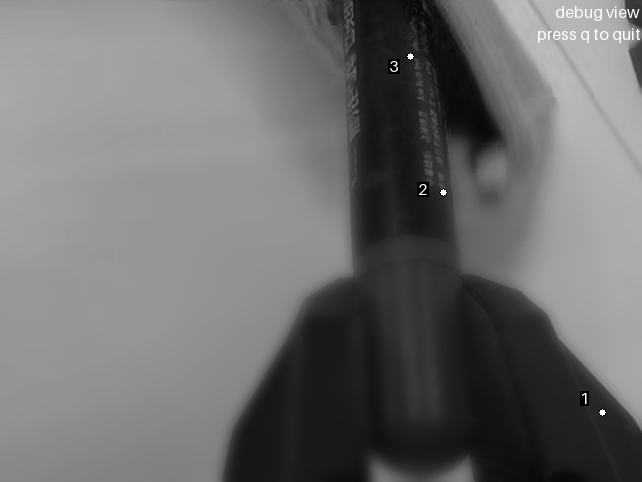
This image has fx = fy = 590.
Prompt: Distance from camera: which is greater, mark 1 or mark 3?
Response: mark 3

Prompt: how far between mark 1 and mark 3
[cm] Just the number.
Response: 7.8

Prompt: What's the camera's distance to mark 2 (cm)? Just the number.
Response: 10.2

